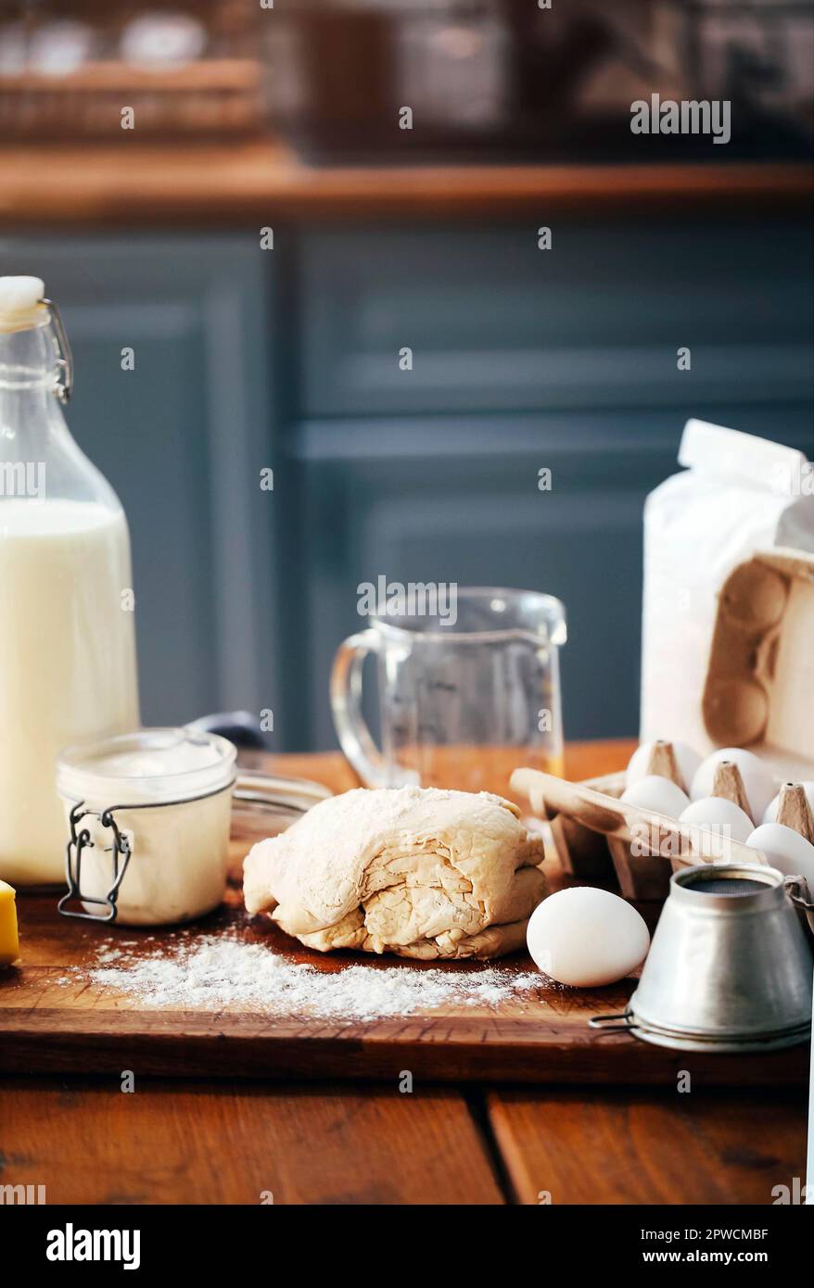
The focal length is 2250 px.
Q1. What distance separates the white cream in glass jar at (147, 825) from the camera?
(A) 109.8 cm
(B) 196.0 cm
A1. A

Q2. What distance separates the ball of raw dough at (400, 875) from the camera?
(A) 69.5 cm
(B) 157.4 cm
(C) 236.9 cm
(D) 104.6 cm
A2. D

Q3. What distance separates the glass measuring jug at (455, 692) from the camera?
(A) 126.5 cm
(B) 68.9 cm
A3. A

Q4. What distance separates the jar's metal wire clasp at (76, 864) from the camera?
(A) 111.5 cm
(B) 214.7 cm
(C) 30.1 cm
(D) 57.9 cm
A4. A

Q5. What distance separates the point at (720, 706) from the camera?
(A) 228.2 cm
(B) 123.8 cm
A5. B

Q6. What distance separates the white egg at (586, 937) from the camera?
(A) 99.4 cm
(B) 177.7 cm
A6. A

